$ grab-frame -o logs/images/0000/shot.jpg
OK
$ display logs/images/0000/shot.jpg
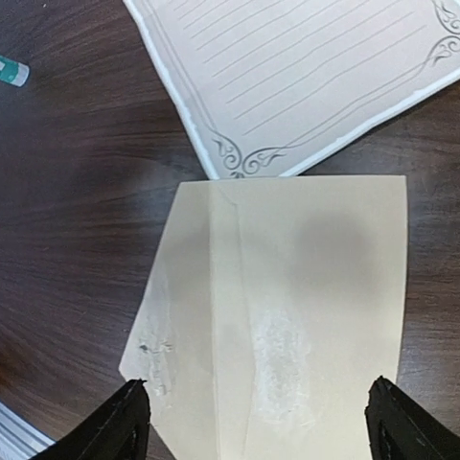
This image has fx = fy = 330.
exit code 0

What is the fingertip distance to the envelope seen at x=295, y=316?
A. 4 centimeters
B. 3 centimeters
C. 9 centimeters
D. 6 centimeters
C.

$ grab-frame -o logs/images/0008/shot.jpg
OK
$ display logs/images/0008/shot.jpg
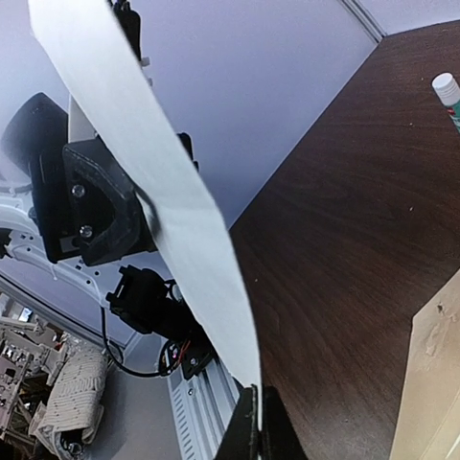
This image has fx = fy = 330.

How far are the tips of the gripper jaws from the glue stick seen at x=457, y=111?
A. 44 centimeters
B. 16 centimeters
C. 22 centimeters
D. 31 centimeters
D.

